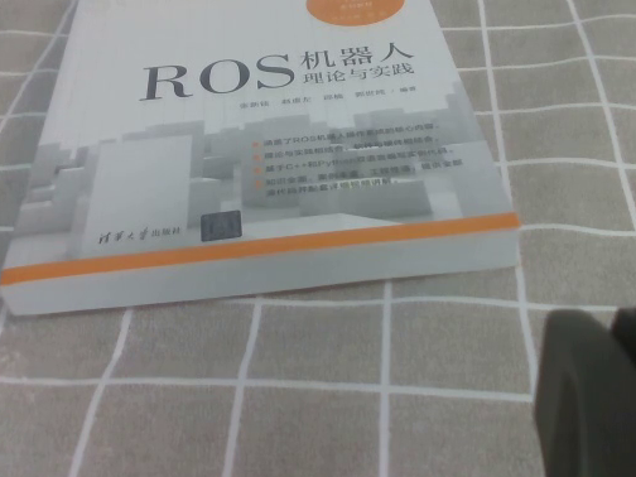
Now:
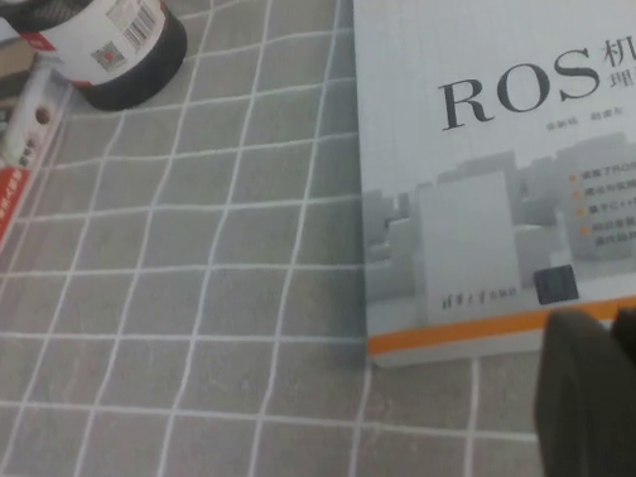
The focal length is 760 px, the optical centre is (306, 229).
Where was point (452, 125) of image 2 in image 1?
[150, 97]
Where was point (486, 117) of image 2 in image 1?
[184, 94]
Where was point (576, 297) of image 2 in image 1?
[239, 235]
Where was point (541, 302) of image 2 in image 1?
[204, 239]
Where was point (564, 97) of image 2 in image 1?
[260, 86]
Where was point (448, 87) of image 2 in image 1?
[154, 69]
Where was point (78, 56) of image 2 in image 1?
out of view
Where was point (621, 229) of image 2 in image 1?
[292, 184]
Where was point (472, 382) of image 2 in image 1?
[118, 333]
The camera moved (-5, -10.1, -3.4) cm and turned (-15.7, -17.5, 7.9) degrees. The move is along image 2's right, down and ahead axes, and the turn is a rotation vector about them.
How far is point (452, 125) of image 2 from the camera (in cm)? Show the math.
Match in image 1: (150, 97)
Lens distortion: small
Without the rotation = (150, 97) rotated by (15.7, 17.5, -7.9) degrees = (349, -121)
Parallax in y = -121 − 125 = -246 px
Pixels from centre = -121 − 229 = -350 px
Depth = (focal length × move down − pixels from centre × move ahead) / parallax = (760 × (-10.1) − (-350) × (-3.4)) / (-246) = (-7676 − 1190) / (-246) = -8866 / (-246) = 36.0 cm
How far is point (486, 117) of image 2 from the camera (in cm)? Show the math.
Match in image 1: (184, 94)
Lens distortion: small
Without the rotation = (184, 94) rotated by (15.7, 17.5, -7.9) degrees = (384, -134)
Parallax in y = -134 − 117 = -251 px
Pixels from centre = -134 − 229 = -363 px
Depth = (focal length × move down − pixels from centre × move ahead) / parallax = (760 × (-10.1) − (-363) × (-3.4)) / (-251) = (-7676 − 1234.2) / (-251) = -8910.2 / (-251) = 35.5 cm
